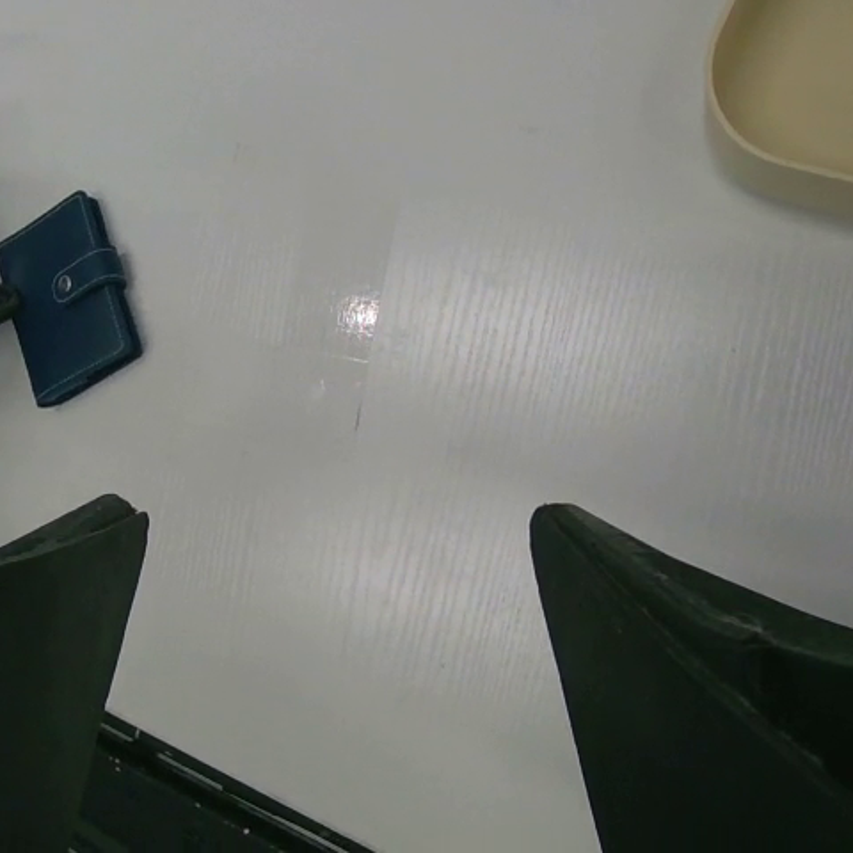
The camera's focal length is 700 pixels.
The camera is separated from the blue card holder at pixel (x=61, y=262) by 14.9 in.
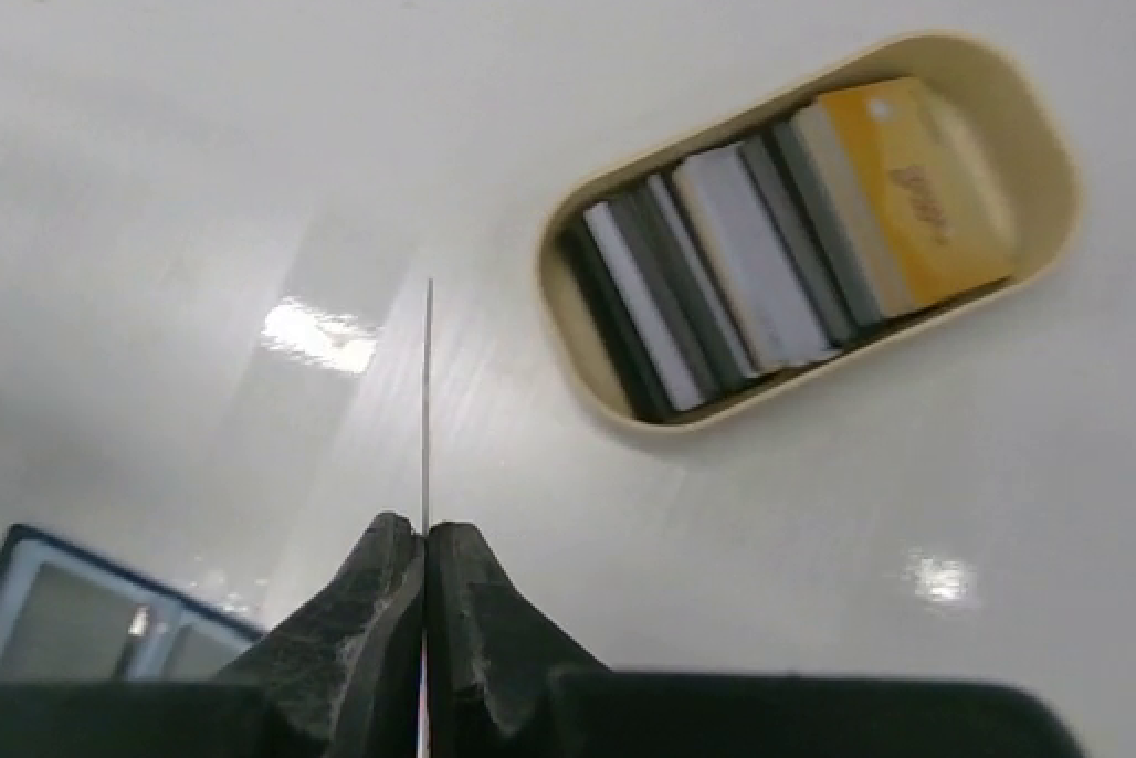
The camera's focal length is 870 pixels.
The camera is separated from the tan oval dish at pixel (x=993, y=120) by 13.1 in.
